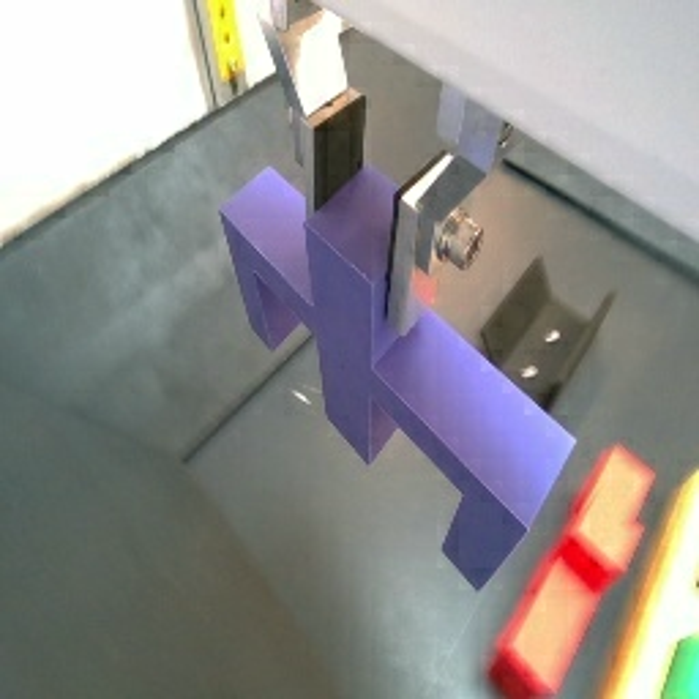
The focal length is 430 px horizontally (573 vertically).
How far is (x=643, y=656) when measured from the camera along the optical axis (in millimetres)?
283

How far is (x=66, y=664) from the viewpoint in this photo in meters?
0.223

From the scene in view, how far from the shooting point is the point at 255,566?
0.366 meters

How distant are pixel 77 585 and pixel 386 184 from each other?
0.255 meters

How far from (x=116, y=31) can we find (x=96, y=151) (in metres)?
0.150

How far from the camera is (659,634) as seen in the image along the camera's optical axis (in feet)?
0.945

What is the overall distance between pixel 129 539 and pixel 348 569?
17.5 cm

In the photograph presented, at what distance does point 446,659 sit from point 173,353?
12.45 inches

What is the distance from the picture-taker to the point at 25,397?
0.349m

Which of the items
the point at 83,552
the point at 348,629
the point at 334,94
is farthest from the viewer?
the point at 348,629

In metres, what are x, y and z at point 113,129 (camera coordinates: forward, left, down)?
(0.730, 0.393, -0.288)

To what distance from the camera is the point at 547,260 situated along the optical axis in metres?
0.540

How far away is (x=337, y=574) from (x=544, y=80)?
352mm

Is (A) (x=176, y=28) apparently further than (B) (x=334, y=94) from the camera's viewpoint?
Yes

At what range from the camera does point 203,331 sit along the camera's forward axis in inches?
16.93

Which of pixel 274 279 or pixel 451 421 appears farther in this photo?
pixel 274 279

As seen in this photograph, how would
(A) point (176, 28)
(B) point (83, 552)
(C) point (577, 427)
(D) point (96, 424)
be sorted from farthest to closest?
1. (A) point (176, 28)
2. (C) point (577, 427)
3. (D) point (96, 424)
4. (B) point (83, 552)

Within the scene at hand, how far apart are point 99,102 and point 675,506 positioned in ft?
2.855

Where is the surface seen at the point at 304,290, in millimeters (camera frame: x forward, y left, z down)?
(181, 15, -20)

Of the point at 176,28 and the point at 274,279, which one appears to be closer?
the point at 274,279

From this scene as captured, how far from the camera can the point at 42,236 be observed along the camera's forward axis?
0.375 m

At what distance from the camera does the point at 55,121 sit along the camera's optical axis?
670mm

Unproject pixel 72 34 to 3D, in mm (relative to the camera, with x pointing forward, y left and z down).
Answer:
(634, 403, -358)
